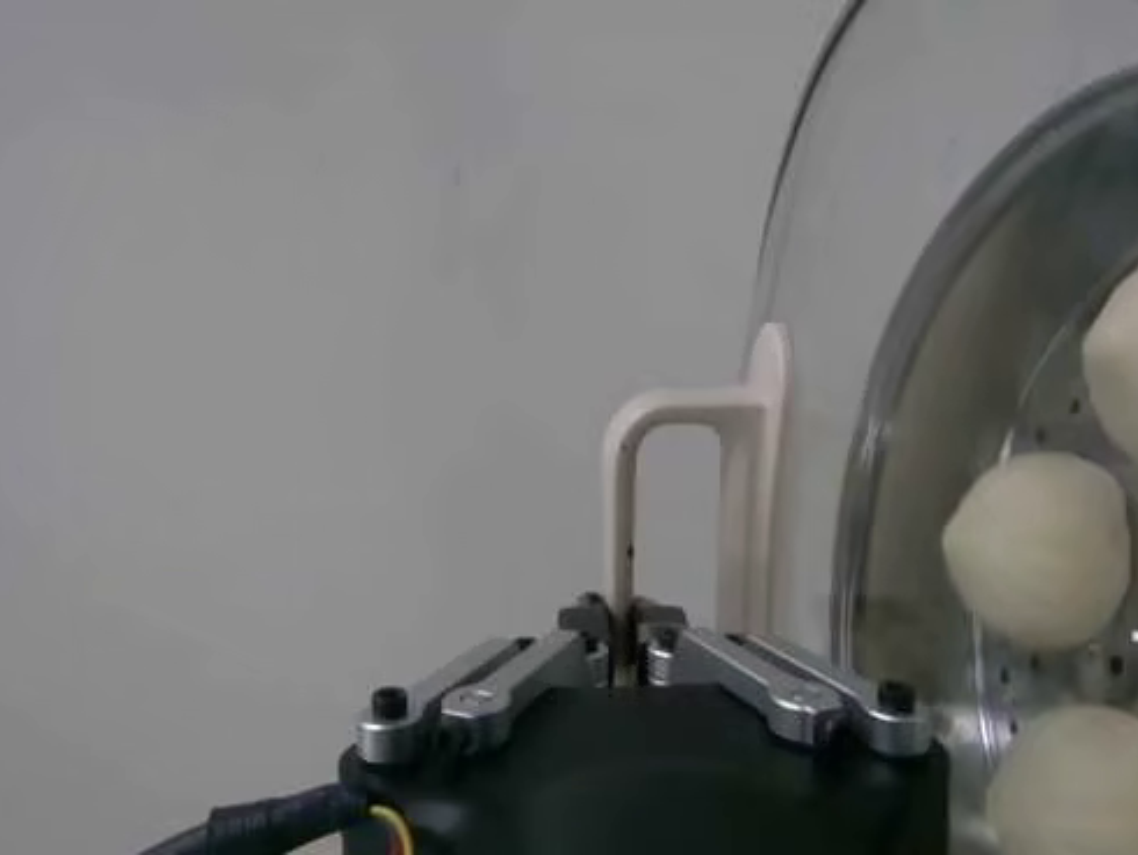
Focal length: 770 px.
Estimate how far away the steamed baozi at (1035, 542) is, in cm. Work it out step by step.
Actual size ≈ 7.5 cm
Endpoints: (1035, 454), (1035, 649)
Apparent size = 649 − 454 = 195 px
Depth = focal length × actual size / apparent size = 770 × 7.5 / 195 = 29.6 cm
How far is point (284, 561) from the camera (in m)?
0.554
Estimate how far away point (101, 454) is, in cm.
54.3
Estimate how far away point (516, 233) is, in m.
0.511
